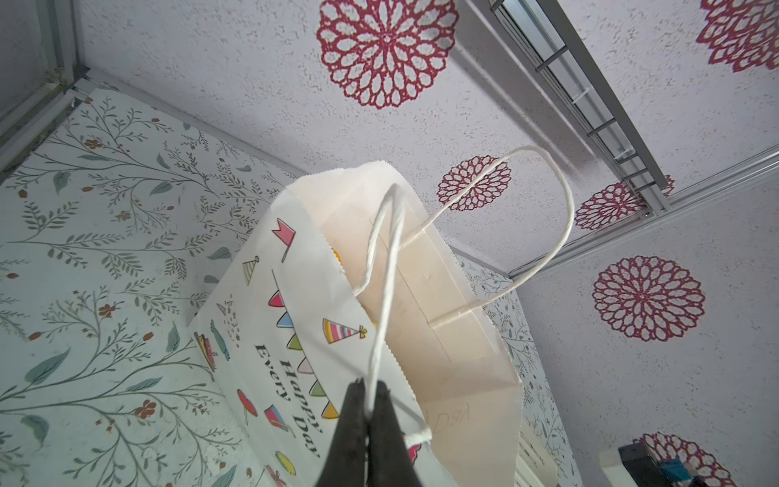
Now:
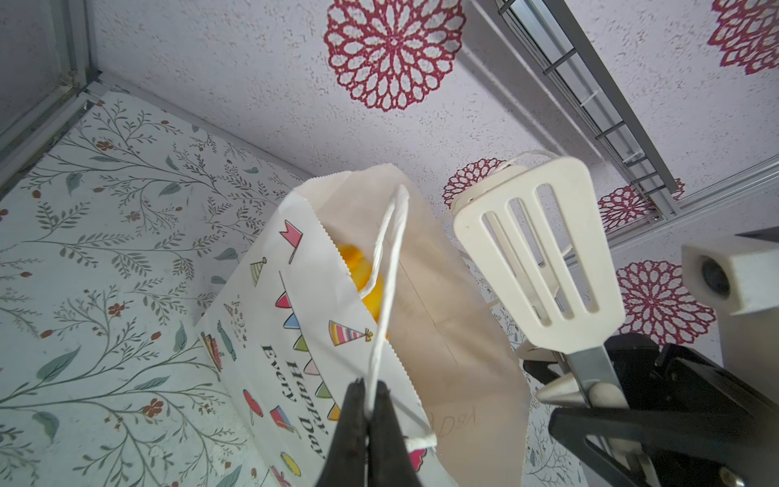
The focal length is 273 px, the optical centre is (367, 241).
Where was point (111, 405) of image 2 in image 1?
[103, 407]
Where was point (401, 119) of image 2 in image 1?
[394, 116]
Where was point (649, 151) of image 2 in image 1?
[639, 148]
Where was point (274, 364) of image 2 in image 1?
[268, 363]
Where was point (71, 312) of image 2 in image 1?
[60, 313]
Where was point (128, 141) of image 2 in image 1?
[117, 139]
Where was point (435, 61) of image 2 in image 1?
[428, 58]
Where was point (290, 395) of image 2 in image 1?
[284, 394]
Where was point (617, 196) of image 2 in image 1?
[609, 193]
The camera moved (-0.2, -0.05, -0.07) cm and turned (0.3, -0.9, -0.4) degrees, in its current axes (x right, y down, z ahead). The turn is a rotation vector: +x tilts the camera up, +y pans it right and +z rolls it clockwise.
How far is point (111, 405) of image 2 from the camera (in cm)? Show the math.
Match in image 1: (103, 407)
Lens distortion: small, but non-square pixels can throw off triangulation
Estimated depth: about 26.2 cm
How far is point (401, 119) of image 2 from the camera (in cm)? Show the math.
Match in image 1: (394, 116)
Lens distortion: small
With the camera's turn undone = (394, 116) rotated by (-0.3, 0.9, 0.4) degrees = (399, 118)
Parallax in x = 399 - 401 = -2 px, too small to triangulate
Estimated depth: about 51.6 cm
